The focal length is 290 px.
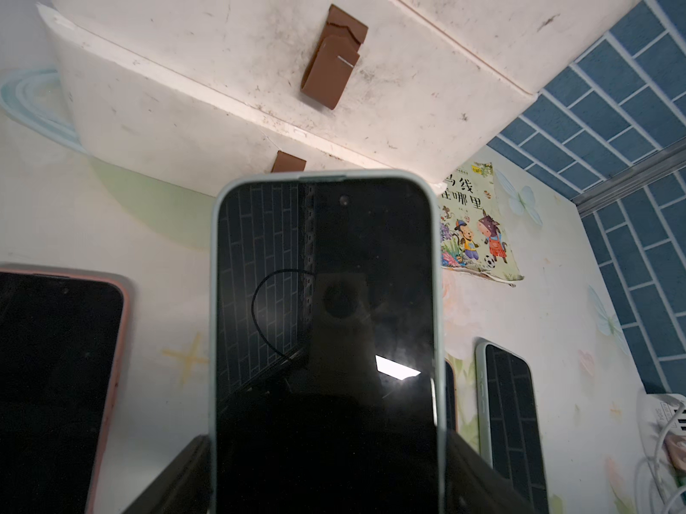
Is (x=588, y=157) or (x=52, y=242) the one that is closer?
(x=52, y=242)

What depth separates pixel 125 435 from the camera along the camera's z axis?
13.9cm

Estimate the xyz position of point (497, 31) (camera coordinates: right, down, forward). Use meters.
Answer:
(0.074, -0.102, 0.153)

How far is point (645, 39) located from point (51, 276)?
0.688m

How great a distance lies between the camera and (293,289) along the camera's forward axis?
0.086 meters

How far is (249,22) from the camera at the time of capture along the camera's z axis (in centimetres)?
14.0

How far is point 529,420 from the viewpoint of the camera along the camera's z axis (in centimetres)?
28.8

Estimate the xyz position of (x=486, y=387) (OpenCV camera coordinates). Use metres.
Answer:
(0.137, 0.118, 0.279)

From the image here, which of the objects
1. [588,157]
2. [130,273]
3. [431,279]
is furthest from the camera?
[588,157]

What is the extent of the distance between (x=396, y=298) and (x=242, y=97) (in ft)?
0.487

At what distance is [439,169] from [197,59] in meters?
0.171

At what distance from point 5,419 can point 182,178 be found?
15.5cm

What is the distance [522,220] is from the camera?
0.489m

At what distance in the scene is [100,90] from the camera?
153 millimetres

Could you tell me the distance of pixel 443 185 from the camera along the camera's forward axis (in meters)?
0.251

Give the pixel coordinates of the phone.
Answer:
[326, 312]

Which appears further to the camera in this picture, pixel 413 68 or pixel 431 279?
pixel 413 68

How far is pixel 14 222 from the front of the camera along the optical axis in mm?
152
